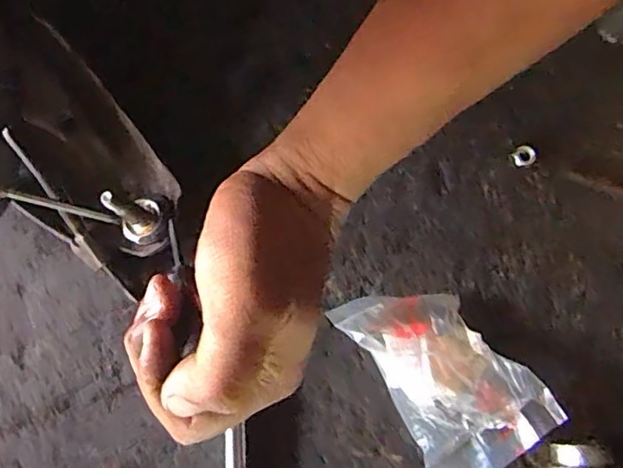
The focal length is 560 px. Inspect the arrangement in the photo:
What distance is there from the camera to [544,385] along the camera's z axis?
0.474m

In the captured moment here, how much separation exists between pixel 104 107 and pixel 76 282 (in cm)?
15.6

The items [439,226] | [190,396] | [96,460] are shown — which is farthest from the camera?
[439,226]

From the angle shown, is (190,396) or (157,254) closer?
(190,396)

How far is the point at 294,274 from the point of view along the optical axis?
0.230 metres

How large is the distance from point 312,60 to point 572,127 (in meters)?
0.243

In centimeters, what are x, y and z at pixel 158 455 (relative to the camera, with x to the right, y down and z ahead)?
(-12.5, 17.8, 45.5)

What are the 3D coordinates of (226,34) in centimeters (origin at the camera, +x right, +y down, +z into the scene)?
(-8.5, -19.9, 54.3)

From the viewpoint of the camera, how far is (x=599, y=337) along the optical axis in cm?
50.7

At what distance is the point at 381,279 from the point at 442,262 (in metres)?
0.054

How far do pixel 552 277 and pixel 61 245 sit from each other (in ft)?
1.397

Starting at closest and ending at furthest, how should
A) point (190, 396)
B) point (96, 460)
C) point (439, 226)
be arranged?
point (190, 396)
point (96, 460)
point (439, 226)

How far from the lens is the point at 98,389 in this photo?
18.00 inches

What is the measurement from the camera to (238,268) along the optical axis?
0.214 m

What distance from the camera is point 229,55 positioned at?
0.539m

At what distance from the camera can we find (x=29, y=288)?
0.470 m

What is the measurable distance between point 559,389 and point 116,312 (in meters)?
0.364

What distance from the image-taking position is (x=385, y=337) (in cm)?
47.8

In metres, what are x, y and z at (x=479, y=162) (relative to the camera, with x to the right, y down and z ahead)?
(0.150, -0.065, 0.528)

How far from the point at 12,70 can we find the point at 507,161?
0.449 m

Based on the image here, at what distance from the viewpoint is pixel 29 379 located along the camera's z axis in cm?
45.3

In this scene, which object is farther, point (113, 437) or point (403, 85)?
point (113, 437)

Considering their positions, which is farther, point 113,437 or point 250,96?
point 250,96
